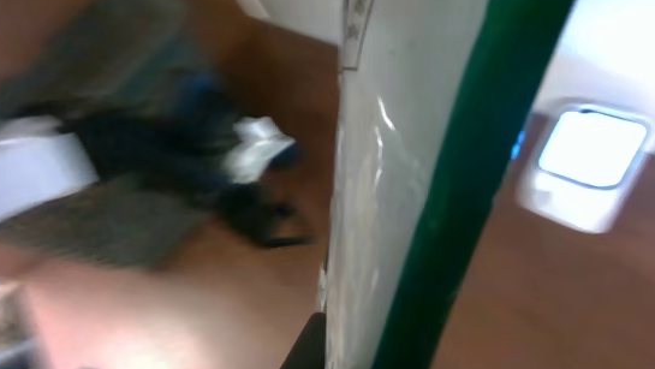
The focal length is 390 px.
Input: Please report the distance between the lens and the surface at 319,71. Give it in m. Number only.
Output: 0.787
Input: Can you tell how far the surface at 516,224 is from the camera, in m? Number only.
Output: 0.489
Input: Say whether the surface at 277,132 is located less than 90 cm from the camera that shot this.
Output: Yep
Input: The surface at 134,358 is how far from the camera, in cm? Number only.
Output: 60.1
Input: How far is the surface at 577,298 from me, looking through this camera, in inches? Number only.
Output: 16.6
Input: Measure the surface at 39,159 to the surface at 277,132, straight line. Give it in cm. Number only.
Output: 45.2
